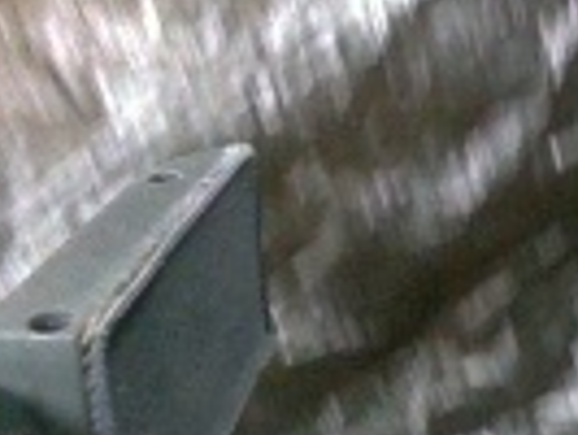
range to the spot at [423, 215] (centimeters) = 17
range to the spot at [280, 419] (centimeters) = 17
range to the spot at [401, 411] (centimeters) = 16
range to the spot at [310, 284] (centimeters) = 17
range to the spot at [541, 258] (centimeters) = 17
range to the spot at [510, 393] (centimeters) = 16
